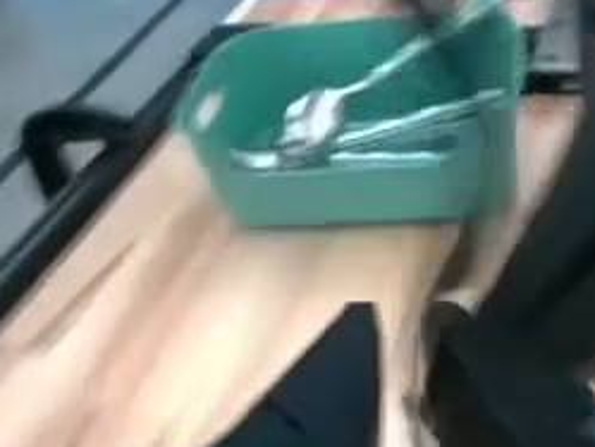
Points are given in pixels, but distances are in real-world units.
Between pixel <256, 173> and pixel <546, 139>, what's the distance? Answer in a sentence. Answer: Pixel <256, 173> and pixel <546, 139> are 0.198 metres apart.
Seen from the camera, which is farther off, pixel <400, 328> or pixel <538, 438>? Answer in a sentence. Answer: Between pixel <400, 328> and pixel <538, 438>, the more distant from the lens is pixel <400, 328>.
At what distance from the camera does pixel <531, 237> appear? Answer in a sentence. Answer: The distance from the camera to pixel <531, 237> is 0.119 metres.
